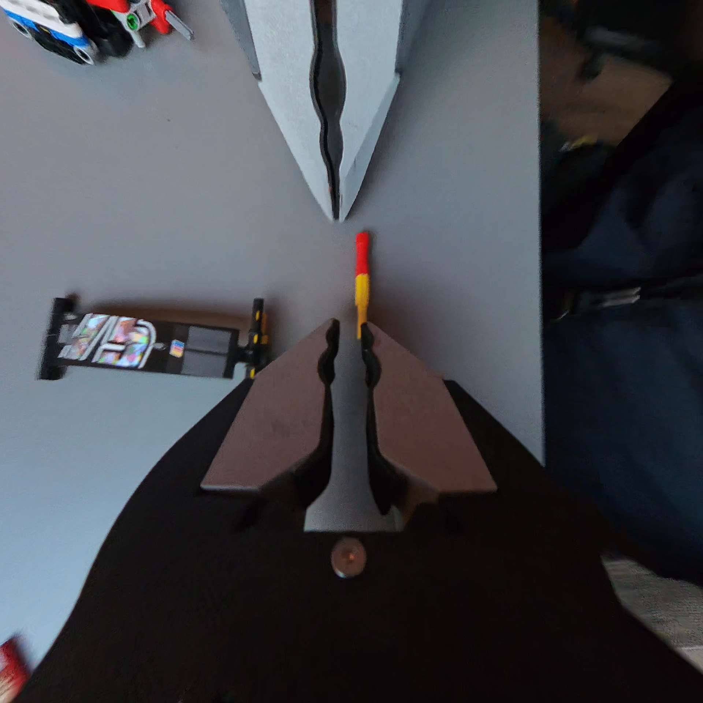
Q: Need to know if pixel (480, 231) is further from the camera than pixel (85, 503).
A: yes
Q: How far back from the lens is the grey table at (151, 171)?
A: 15.9 cm
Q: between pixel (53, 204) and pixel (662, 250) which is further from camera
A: pixel (662, 250)
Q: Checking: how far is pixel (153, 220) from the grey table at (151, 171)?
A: 2.8 cm
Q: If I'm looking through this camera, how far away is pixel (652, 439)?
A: 17.9 cm
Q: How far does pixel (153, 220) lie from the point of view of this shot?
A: 15.6 cm
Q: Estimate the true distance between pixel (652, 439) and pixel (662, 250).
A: 11.4 cm
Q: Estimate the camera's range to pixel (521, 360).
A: 17.3 cm
